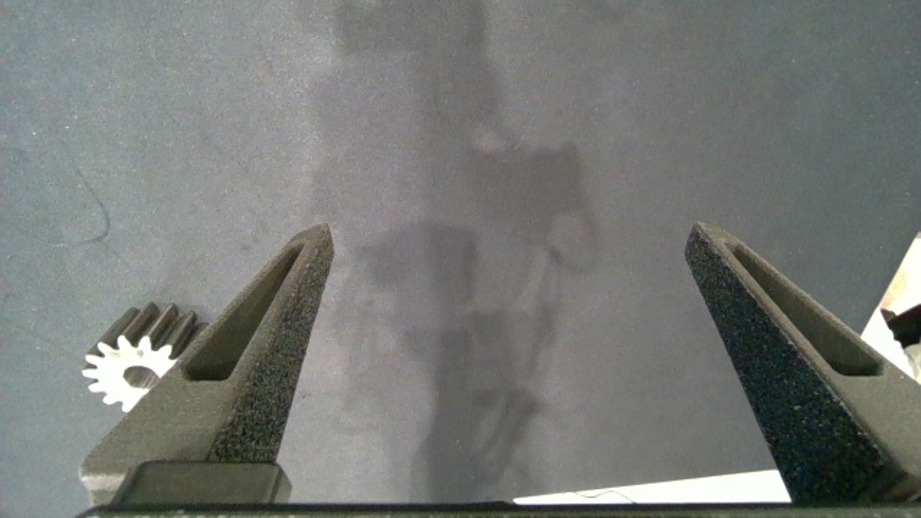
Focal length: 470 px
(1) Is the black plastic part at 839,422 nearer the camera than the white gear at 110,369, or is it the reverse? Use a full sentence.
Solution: Depth-wise, of the black plastic part at 839,422 and the white gear at 110,369, the nearer is the black plastic part.
